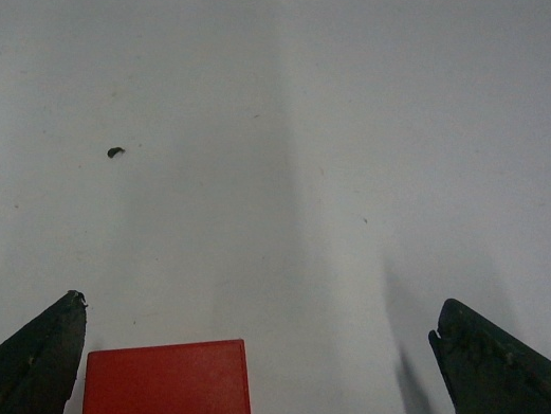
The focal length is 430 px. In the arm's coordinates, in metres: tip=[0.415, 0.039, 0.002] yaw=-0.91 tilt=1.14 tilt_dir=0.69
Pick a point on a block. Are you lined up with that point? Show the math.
Block: pixel (166, 400)
Where the gripper would land if it went straight down: (258, 347)
Error right in the picture ≈ -0.019 m
Error up in the picture ≈ -0.022 m
Picture right, in the arm's axes = (cos(yaw), sin(yaw)) = (cos(-0.91), sin(-0.91)) = (0.614, -0.790)
Picture up, in the arm's axes = (-sin(yaw), cos(yaw)) = (0.790, 0.614)
Move = error right × picture right + error up × picture up = -0.019 × (0.614, -0.790) + (-0.022) × (0.790, 0.614) = (-0.029, 0.002) m
Target = tip + move = (0.415, 0.039) + (-0.029, 0.002) = (0.386, 0.041) m
Length of the move = √((-0.029)² + 0.002²) = 0.029 m
Lined up (within 0.02 m)? 0.029 ≥ 0.02, so no
